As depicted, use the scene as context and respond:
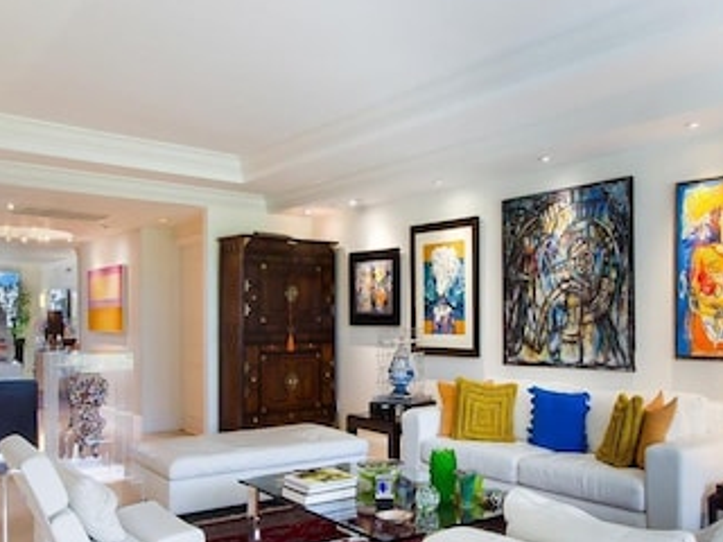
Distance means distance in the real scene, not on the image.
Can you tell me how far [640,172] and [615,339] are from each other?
44.9 inches

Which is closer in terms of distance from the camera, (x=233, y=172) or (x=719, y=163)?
(x=719, y=163)

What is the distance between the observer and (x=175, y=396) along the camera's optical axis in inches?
357

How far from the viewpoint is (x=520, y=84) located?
13.9 ft

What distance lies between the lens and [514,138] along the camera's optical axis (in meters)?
5.20

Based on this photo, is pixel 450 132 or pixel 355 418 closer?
pixel 450 132

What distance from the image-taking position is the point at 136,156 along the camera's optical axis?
649cm

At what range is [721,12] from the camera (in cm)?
319

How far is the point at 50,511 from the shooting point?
9.90 feet

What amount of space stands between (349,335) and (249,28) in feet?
14.2

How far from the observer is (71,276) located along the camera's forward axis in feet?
41.2

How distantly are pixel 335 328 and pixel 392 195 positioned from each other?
177 centimetres

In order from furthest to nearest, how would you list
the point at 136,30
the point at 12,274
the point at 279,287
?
the point at 12,274, the point at 279,287, the point at 136,30

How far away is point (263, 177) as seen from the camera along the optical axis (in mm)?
6968

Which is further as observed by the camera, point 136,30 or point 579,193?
point 579,193

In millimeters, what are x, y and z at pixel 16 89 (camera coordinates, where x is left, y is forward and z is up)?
(2139, 5063, 1123)

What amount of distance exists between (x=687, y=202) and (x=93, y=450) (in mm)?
5284

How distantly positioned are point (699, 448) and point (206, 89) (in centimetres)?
364

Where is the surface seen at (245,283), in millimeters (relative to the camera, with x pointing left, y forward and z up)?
(1116, 7550, -140)

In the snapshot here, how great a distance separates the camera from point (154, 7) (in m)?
3.77

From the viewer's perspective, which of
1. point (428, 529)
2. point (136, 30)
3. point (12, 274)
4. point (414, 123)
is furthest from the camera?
point (12, 274)

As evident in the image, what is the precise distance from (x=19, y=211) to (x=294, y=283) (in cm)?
291

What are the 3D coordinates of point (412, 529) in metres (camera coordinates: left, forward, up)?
(-0.23, 3.22, -1.13)
